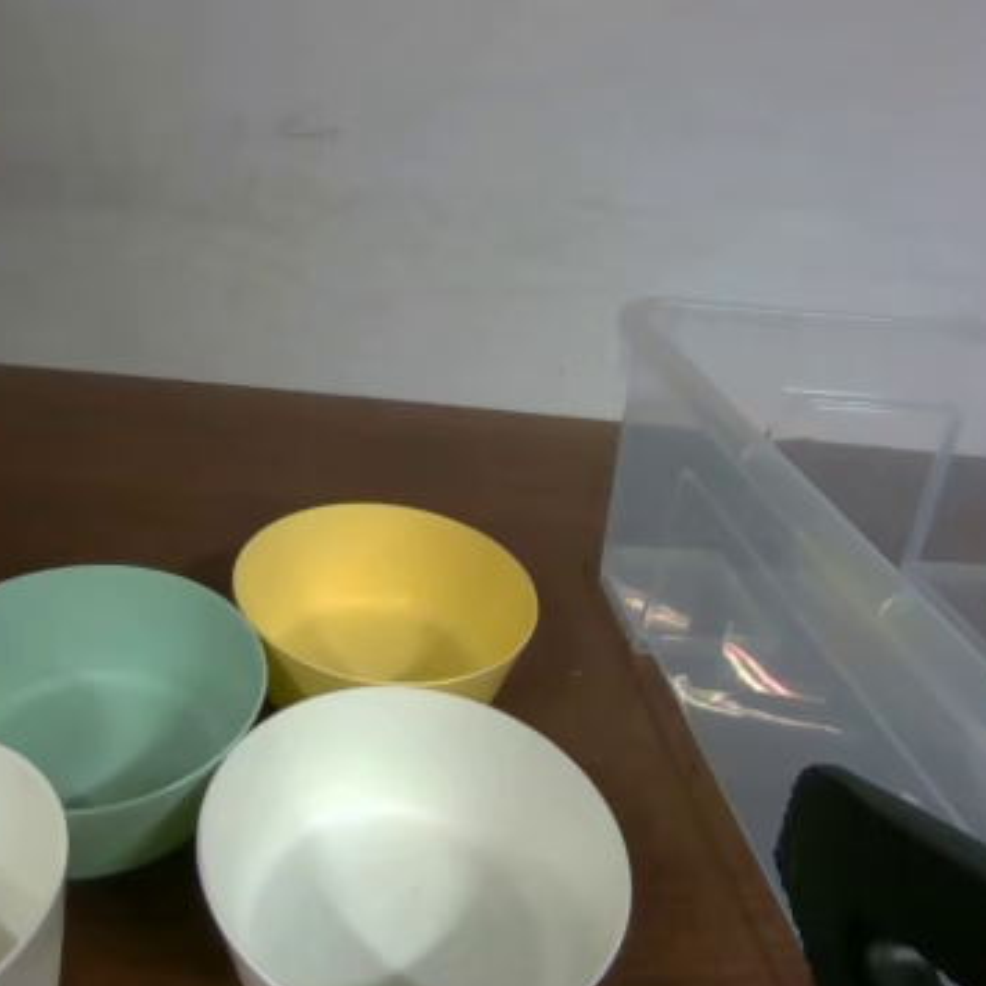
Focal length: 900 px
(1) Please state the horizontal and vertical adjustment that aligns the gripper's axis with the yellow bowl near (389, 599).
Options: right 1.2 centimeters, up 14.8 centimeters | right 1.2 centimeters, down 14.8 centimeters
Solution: right 1.2 centimeters, down 14.8 centimeters
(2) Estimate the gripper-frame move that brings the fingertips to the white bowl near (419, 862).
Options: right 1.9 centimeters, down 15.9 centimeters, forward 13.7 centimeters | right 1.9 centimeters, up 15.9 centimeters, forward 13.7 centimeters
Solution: right 1.9 centimeters, down 15.9 centimeters, forward 13.7 centimeters
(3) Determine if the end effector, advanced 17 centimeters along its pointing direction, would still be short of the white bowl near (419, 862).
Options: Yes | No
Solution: No
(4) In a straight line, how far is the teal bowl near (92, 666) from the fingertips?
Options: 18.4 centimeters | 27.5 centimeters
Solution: 27.5 centimeters
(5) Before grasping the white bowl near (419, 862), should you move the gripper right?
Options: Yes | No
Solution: Yes
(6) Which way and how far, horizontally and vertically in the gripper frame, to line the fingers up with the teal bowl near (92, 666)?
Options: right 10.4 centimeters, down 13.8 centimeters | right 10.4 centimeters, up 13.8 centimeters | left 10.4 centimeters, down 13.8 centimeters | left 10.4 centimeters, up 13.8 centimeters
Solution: left 10.4 centimeters, down 13.8 centimeters
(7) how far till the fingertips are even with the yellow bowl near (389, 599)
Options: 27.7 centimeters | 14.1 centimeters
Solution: 27.7 centimeters
